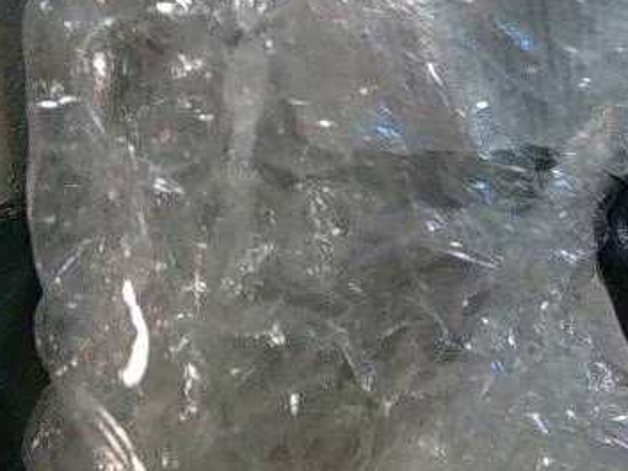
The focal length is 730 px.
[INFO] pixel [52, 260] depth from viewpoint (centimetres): 7.2
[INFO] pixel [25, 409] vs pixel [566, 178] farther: pixel [566, 178]
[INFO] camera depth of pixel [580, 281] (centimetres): 9.5
